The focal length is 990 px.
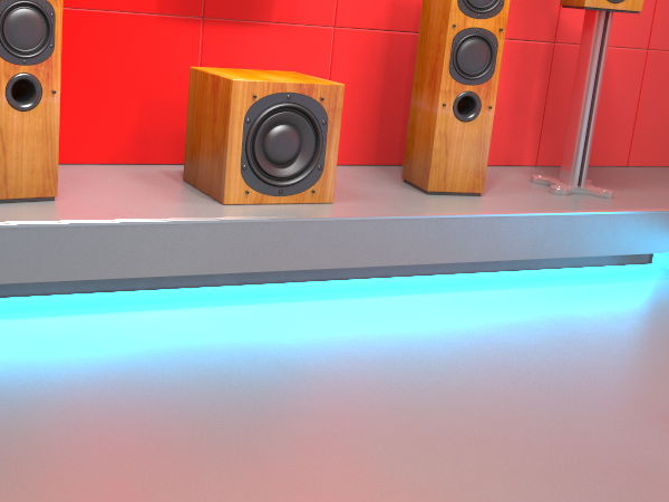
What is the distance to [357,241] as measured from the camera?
287cm

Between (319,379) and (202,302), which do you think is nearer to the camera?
(319,379)

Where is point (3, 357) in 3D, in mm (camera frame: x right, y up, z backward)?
(-754, -243, -2217)

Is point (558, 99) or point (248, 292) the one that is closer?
point (248, 292)

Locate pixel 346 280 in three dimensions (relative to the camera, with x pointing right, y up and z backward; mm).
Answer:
(36, -93, -3111)

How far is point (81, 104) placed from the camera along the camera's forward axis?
3173 mm

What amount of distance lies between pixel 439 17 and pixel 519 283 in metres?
0.90

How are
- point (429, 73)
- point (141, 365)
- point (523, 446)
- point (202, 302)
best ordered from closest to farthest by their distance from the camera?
point (523, 446)
point (141, 365)
point (202, 302)
point (429, 73)

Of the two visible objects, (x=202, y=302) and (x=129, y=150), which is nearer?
(x=202, y=302)

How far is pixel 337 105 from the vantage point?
2.92 meters

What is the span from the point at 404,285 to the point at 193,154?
78 centimetres

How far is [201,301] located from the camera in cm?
276

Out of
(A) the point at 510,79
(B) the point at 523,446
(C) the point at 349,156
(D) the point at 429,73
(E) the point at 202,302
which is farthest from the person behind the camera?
(A) the point at 510,79

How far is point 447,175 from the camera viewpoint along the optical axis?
329 cm

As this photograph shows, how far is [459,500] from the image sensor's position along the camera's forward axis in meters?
1.80

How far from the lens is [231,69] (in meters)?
3.06

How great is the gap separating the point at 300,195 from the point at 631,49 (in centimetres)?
196

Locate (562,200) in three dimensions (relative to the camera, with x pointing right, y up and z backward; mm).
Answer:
(777, 174, -3432)

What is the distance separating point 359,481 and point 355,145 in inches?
80.4

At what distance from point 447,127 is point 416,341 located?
91 cm

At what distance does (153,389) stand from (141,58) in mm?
1462

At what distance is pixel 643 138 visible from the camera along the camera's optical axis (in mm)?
4372

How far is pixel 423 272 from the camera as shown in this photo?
3.26 metres
